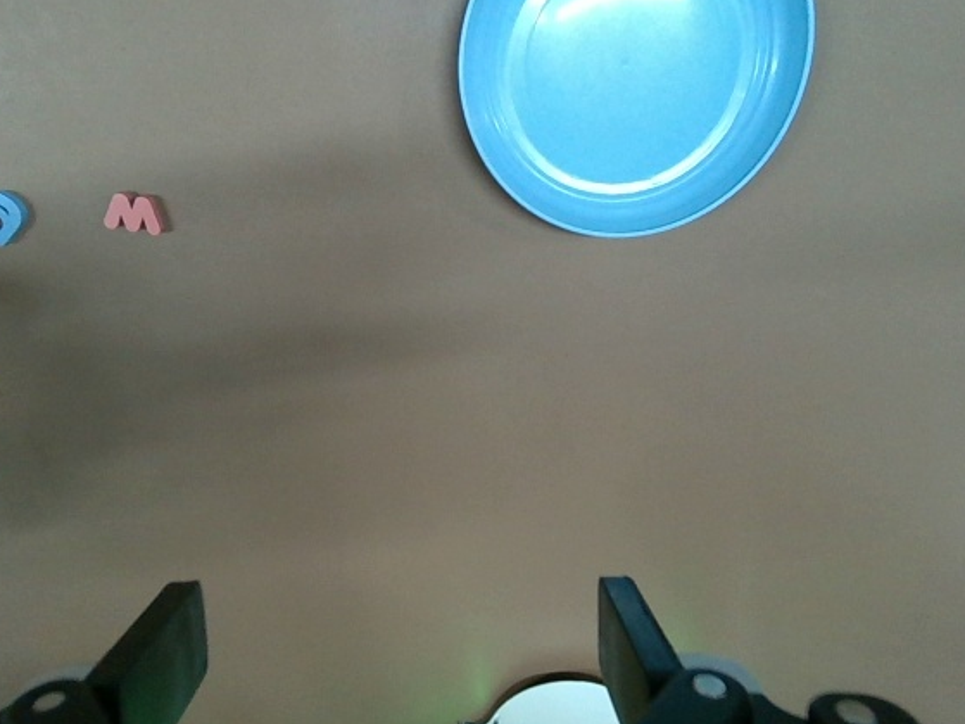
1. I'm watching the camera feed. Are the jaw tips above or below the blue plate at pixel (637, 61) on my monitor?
below
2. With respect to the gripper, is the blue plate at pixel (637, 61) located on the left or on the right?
right
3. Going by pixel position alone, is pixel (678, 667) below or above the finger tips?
below
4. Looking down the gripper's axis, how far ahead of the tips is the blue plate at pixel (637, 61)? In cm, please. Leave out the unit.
24.5
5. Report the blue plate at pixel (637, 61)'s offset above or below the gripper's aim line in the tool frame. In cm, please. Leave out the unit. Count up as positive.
19.7
